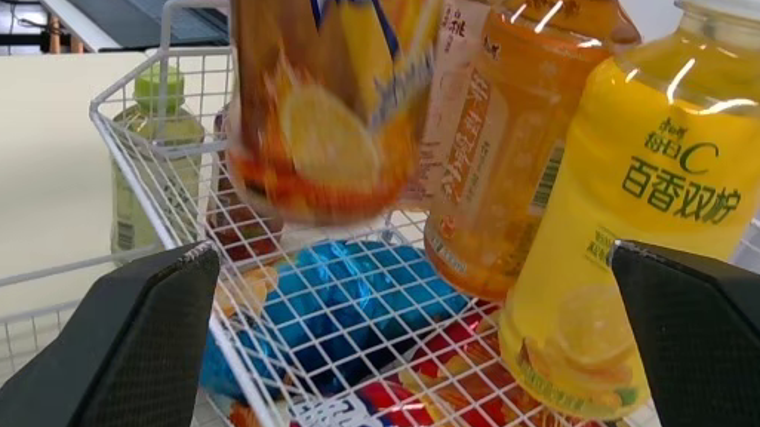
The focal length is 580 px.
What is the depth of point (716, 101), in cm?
15.3
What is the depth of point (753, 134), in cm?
15.3
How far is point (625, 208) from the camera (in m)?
0.174
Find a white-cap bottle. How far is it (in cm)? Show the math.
Position in the image: (686, 125)
Edges: (572, 124), (749, 219)
Apparent size = sqrt((749 - 572)^2 + (219 - 124)^2) = 201 px
Physical size ≈ 5.8 cm
Depth = focal length * physical size / apparent size = 580 * 5.8 / 201 = 16.7 cm
